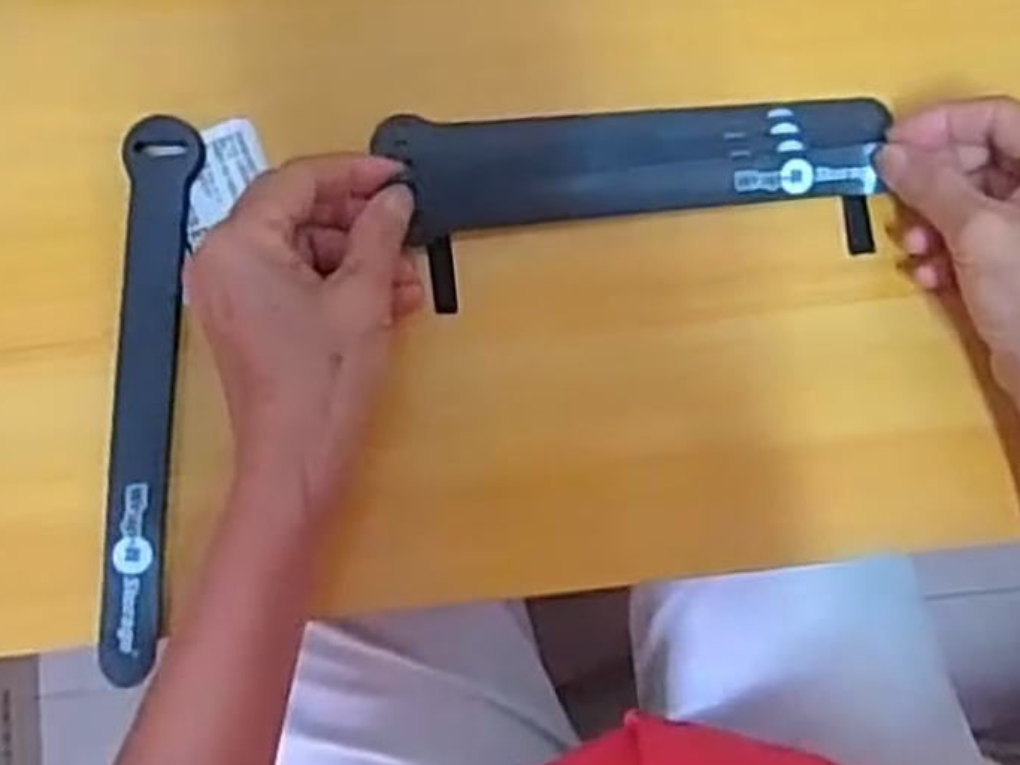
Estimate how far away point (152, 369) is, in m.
0.411
